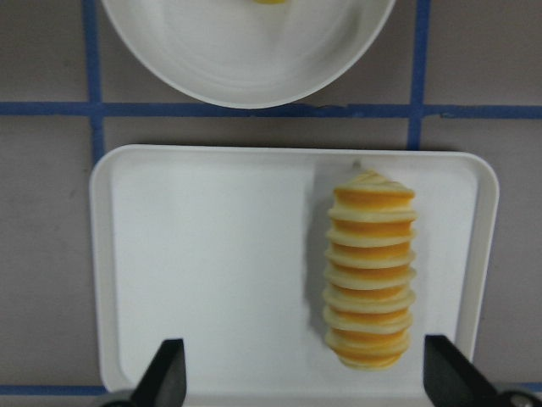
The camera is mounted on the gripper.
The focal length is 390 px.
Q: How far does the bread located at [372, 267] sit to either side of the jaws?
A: About 2 inches right, I think.
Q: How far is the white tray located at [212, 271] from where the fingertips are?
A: Close to 7 inches.
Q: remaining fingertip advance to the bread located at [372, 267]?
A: 4 inches more.
